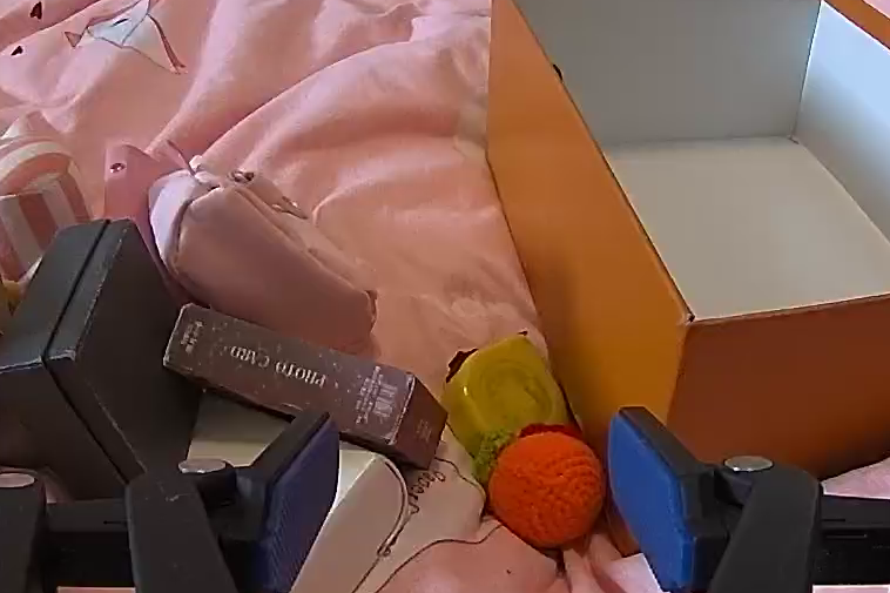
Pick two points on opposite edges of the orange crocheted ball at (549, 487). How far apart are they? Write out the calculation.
True size ≈ 4.2 cm
Endpoints: (501, 455), (596, 519)
Size in pixels = √((596 - 501)² + (519 - 455)²) = 115 px
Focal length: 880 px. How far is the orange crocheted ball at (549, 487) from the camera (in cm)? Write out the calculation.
Distance from the camera = focal length × true size / size in pixels = 880 × 4.2 / 115 = 32.1 cm
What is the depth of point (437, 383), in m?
0.364
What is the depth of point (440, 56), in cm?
53.8
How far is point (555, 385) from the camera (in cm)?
37.1
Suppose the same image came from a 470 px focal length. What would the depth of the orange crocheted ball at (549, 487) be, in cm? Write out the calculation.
Distance from the camera = focal length × true size / size in pixels = 470 × 4.2 / 115 = 17.2 cm
